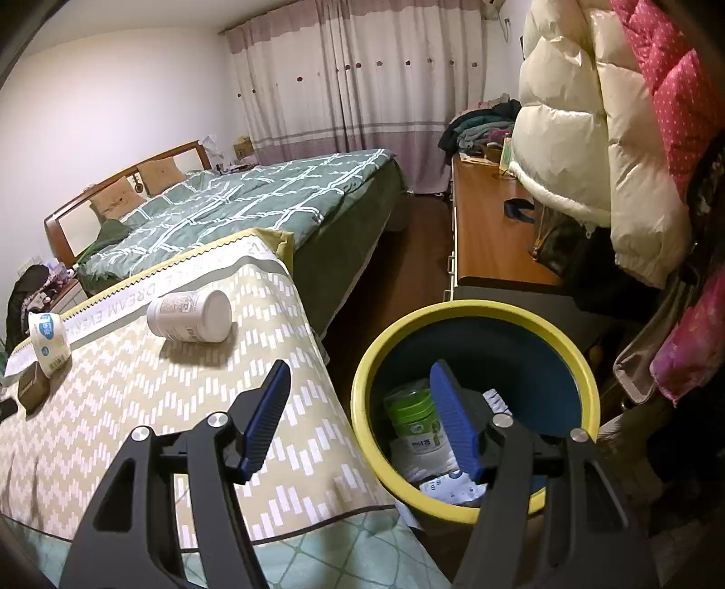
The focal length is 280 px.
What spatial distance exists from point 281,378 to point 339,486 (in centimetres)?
7.6

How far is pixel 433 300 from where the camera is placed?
1.445m

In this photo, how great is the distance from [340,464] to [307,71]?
3292mm

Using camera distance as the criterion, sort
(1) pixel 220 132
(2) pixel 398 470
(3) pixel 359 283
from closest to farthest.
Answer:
(2) pixel 398 470 → (3) pixel 359 283 → (1) pixel 220 132

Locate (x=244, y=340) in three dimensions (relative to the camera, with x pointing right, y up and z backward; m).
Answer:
(-0.100, -0.038, -0.226)

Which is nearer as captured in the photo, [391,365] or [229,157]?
[391,365]

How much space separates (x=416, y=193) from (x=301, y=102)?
1.627 m

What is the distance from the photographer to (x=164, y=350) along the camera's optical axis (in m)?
0.222

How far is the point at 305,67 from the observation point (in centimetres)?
218.8

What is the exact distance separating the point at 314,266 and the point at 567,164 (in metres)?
0.771

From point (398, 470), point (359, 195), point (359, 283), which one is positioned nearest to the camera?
point (398, 470)

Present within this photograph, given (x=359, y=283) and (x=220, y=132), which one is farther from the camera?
(x=220, y=132)

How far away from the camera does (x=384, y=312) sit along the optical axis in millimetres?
1420

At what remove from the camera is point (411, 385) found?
0.964ft

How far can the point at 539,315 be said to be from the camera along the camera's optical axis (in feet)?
1.722

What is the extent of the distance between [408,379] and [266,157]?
11.086 feet

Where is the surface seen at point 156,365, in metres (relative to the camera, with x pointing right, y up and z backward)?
(-0.193, -0.066, -0.207)

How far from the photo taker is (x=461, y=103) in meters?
2.136

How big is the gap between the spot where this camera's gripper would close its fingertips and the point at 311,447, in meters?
0.063

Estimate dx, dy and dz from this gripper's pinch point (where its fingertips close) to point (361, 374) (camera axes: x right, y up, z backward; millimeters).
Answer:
(1, -33, -111)

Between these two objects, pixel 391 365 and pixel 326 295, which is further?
pixel 326 295

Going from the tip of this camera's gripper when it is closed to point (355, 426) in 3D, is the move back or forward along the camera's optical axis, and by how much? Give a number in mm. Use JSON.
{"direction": "forward", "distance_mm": 69}

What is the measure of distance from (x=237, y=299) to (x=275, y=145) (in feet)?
10.600

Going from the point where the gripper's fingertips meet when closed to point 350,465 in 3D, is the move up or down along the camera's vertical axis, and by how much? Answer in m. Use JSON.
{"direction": "down", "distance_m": 0.062}

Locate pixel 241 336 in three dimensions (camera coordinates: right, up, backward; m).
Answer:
(-0.104, -0.036, -0.229)

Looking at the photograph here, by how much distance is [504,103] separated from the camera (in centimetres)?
157.1

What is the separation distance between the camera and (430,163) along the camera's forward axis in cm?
248.3
